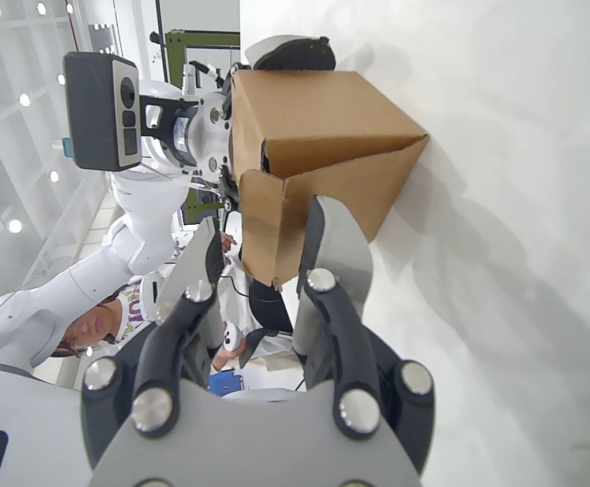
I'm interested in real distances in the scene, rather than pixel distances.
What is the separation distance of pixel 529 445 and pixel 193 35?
0.970 m

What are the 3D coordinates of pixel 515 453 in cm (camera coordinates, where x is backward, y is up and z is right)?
(-11.4, -8.5, 8.9)

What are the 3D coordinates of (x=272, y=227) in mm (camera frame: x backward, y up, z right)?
(-131, 8, -11)

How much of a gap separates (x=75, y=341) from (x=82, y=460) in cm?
50.7

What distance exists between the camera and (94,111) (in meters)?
0.129

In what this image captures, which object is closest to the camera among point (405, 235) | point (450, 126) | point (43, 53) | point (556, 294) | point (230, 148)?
point (556, 294)

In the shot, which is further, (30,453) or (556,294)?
(30,453)

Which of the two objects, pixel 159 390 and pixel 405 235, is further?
pixel 405 235

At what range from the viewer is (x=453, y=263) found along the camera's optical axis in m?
0.131

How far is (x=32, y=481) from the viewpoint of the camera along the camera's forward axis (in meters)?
0.294

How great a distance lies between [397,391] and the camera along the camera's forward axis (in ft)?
0.224

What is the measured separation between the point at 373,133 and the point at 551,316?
93 millimetres

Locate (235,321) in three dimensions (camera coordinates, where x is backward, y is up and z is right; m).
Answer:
(-0.856, -0.235, -0.185)

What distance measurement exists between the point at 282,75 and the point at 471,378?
180 millimetres

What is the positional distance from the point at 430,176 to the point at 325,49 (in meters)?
0.100

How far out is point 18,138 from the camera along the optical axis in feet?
12.608

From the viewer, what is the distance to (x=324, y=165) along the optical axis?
12.1cm

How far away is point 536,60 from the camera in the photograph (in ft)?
0.265

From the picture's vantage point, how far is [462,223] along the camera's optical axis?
0.122 m

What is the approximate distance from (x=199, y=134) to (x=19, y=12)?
6.612 metres

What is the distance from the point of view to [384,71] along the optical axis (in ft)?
0.485

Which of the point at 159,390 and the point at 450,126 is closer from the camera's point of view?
the point at 159,390

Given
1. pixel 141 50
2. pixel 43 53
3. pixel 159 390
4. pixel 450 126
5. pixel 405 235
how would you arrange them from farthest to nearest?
1. pixel 141 50
2. pixel 43 53
3. pixel 405 235
4. pixel 450 126
5. pixel 159 390
